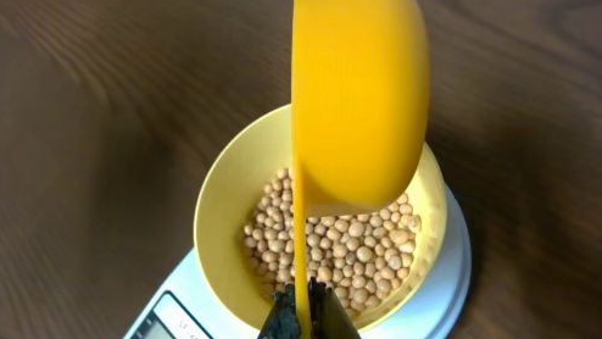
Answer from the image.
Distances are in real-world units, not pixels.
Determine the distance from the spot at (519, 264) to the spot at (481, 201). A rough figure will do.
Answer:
4 cm
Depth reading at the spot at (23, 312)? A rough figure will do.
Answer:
30 cm
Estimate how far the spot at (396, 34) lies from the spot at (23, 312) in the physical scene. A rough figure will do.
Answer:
35 cm
